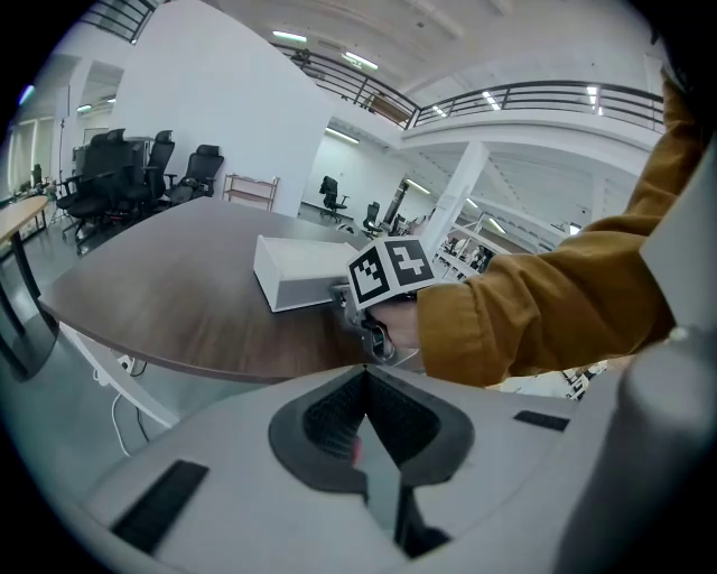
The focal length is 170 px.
<question>Please give distance of the spot at pixel (369,133) from the box @ (296,272). Roughly is fine.</question>
<answer>Just about 471cm.</answer>
<question>Please determine how far apart the spot at pixel (362,253) and the spot at pixel (257,379) are. Roughly is fine.</question>
<answer>About 21cm apart.</answer>
<question>Please tell me the depth of the box @ (296,272) as seen from the camera. Roughly is fine.</question>
<answer>Its depth is about 27cm.</answer>
<question>camera-to-spot at pixel (369,133) minus camera-to-spot at pixel (257,379)? Roughly is fine.</question>
<answer>Estimated 311cm.</answer>
<question>Depth of the spot at pixel (469,368) from the viewer? Roughly is fine.</question>
<answer>Roughly 14cm from the viewpoint.</answer>
<question>Quick one: the spot at pixel (407,364) or the spot at pixel (362,253), which is farther out from the camera?</question>
<answer>The more distant is the spot at pixel (407,364).</answer>
<question>From where this photo was taken, how far away is the spot at pixel (319,174)? Roughly is fine.</question>
<answer>Maybe 450cm.</answer>
<question>Where along the depth axis is the spot at pixel (313,185), counting from the camera? Roughly is fine.</question>
<answer>About 463cm.</answer>
